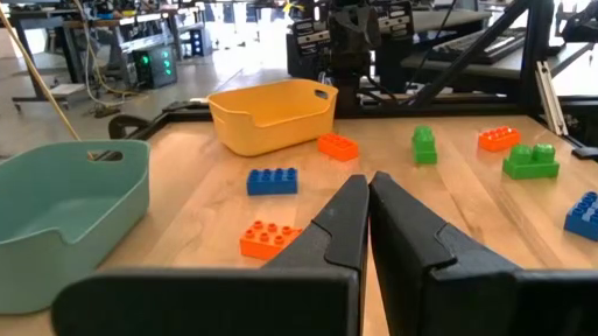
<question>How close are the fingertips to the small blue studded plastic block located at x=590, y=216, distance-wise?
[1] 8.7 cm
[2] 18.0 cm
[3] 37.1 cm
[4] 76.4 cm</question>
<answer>3</answer>
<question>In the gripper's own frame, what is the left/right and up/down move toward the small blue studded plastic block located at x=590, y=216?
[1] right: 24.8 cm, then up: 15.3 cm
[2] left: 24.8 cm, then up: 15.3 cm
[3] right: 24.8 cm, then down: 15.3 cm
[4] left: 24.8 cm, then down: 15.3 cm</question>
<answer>3</answer>
